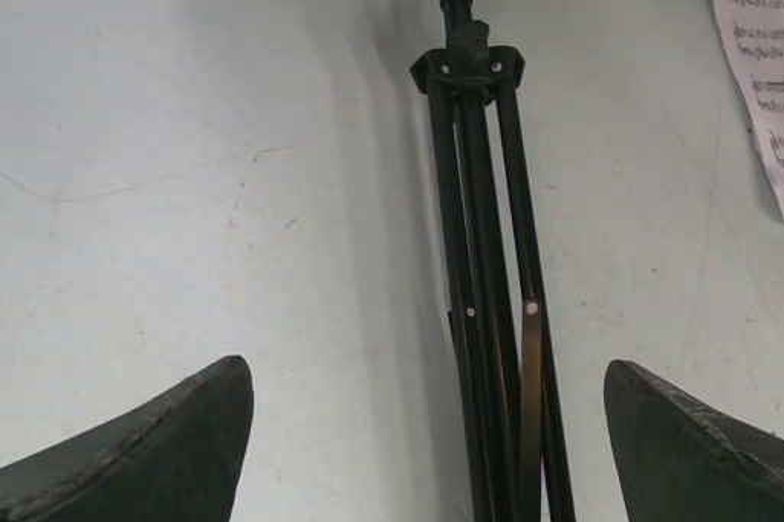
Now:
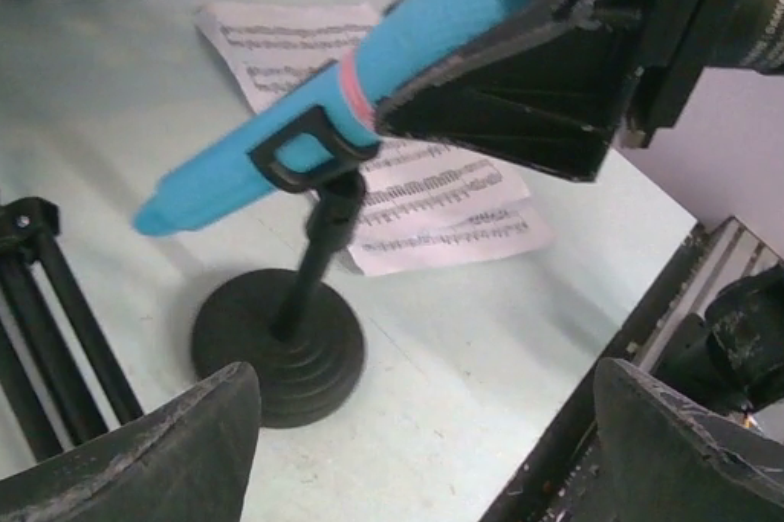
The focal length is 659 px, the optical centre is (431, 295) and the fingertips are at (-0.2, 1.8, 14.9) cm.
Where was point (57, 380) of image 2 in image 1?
[482, 214]
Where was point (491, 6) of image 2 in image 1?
out of view
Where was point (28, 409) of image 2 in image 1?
[456, 231]
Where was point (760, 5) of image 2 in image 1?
out of view
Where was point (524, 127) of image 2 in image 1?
out of view
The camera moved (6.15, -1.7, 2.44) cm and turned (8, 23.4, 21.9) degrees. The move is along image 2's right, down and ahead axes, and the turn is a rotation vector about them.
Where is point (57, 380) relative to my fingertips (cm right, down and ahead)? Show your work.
Match in image 1: (482, 214)
Lens distortion: small
Corrected for the turn = (482, 214) rotated by (-8, -23.4, -21.9) degrees = (193, 343)
Shift in x = 193 - 57 = 136 px
Pixels from centre = 193 - 431 = -238 px
Depth = (focal length * move right - pixels from centre * move ahead) / shift = (659 * 6.15 - (-238) * 2.44) / 136 = (4052.85 - (-580.72)) / 136 = 4633.57 / 136 = 34.1 cm
Right of the camera ~ -19.6 cm
Down from the camera ~ 4.4 cm
From the fingertips = (right, down, depth) - fingertips = (-19.6, 4.4, 34.1) - (-0.2, 1.8, 14.9) = (-19.4, 2.6, 19.2) cm
Between the fingers? no
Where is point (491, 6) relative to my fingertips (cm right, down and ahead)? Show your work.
Match in image 1: out of view, so can't triangulate
Depth ~ 21.5 cm
Right of the camera = (x - centre x) * depth / focal length = (491 - 431) * 21.5 / 659 = 2.0 cm
Down from the camera = (y - centre y) * depth / focal length = (6 - 295) * 21.5 / 659 = -9.4 cm
From the fingertips = (right, down, depth) - fingertips = (2.0, -9.4, 21.5) - (-0.2, 1.8, 14.9) = (2.2, -11.2, 6.6) cm
Between the fingers? no
